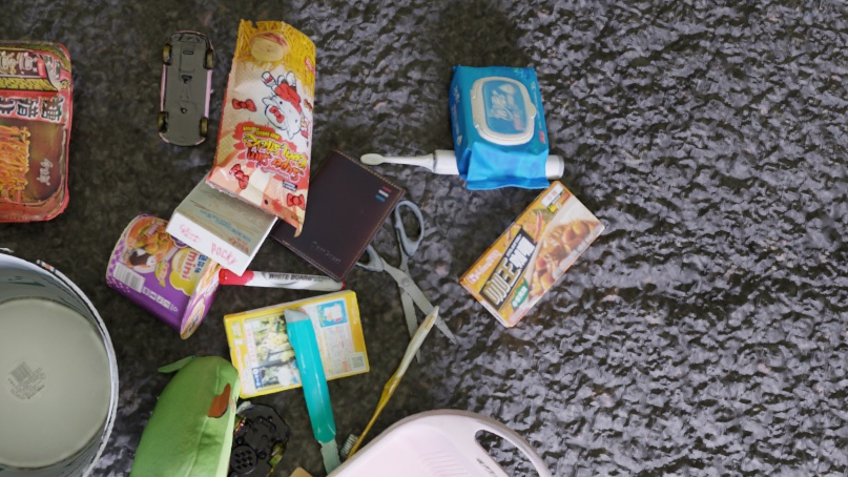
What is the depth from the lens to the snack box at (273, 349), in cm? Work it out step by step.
Opposite edges: (229, 358), (362, 331)
Real span across the line of sight ≈ 14.1 cm
Span in pixels = √((362 − 229)² + (358 − 331)²) = 136 px
Focal length ≈ 960 px
Distance = focal length × real span / span in pixels = 960 × 14.1 / 136 = 99.5 cm
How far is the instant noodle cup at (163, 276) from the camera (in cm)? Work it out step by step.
Opposite edges: (118, 239), (210, 305)
Real span across the line of sight ≈ 11.5 cm
Span in pixels = √((210 − 118)² + (305 − 239)²) = 113 px
Distance = focal length × real span / span in pixels = 960 × 11.5 / 113 = 97.7 cm
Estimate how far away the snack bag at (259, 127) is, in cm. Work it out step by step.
Opposite edges: (292, 27), (254, 206)
Real span across the line of sight ≈ 18.6 cm
Span in pixels = √((292 − 254)² + (206 − 27)²) = 183 px
Distance = focal length × real span / span in pixels = 960 × 18.6 / 183 = 97.6 cm
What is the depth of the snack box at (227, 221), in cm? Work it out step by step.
Opposite edges: (182, 200), (259, 248)
Real span across the line of sight ≈ 9.1 cm
Span in pixels = √((259 − 182)² + (248 − 200)²) = 91 px
Distance = focal length × real span / span in pixels = 960 × 9.1 / 91 = 96.0 cm
